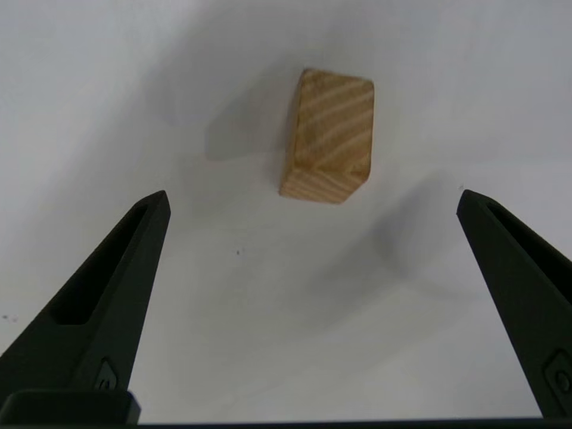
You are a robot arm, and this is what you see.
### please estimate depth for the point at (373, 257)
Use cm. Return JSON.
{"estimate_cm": 16.9}

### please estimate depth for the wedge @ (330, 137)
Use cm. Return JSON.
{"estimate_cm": 12.3}

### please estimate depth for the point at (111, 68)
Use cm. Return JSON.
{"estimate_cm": 12.8}

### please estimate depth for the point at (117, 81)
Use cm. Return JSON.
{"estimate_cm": 13.0}

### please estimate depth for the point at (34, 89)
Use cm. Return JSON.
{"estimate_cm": 13.1}

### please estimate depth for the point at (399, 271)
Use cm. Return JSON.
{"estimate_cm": 17.3}

